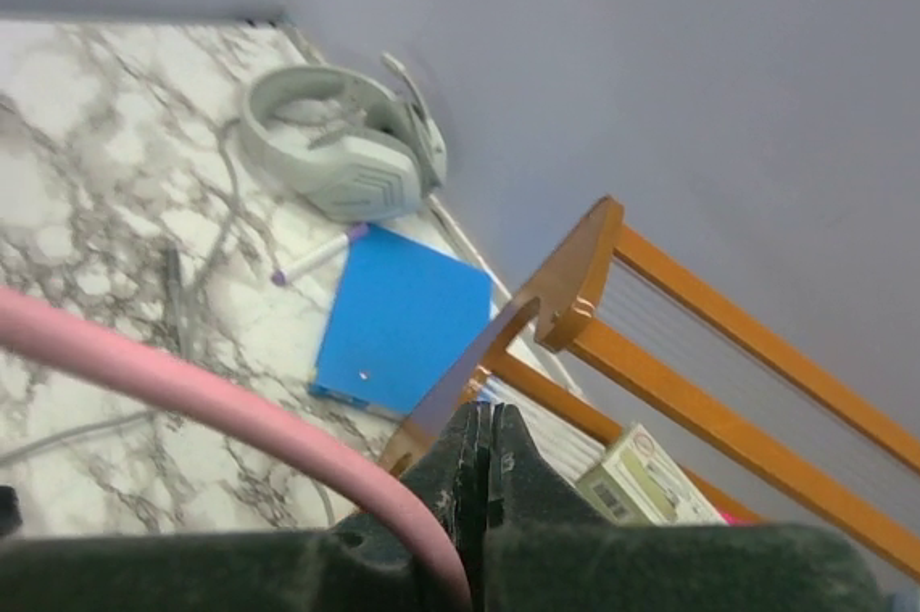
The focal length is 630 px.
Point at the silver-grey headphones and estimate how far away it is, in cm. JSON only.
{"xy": [371, 171], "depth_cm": 59.5}
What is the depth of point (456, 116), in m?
0.699
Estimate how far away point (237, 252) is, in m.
0.566
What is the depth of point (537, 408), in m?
0.459
